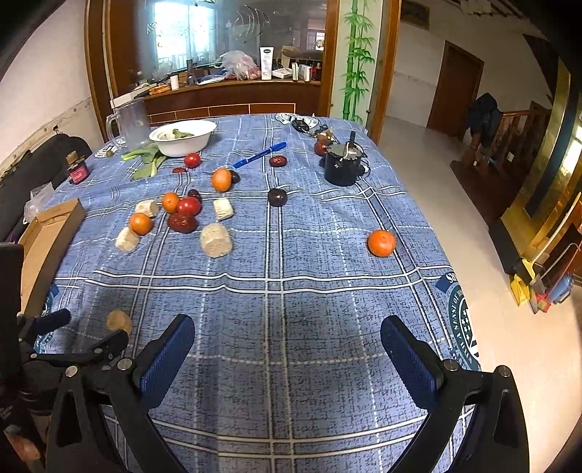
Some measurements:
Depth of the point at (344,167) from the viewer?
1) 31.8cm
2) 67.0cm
1) 31.8cm
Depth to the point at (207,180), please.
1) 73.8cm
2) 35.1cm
2) 35.1cm
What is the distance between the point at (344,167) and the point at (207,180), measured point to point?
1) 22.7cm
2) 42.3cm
1) 22.7cm
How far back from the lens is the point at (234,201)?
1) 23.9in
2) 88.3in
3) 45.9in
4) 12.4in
4) 12.4in
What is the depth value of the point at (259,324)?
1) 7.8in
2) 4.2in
1) 7.8in
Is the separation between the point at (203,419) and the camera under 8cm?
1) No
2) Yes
1) No
